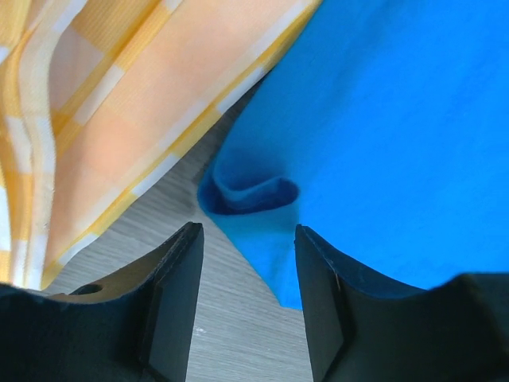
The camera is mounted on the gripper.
### Is it a move to the right to line the TCP up with the checked cloth at pixel x=119, y=103? Write 1 for yes and 0 for no.
0

### tcp to the checked cloth at pixel x=119, y=103 along the approach axis, how far
Use a full sentence.
The forward distance from the fingertips along the approach axis to the checked cloth at pixel x=119, y=103 is 0.7 inches.

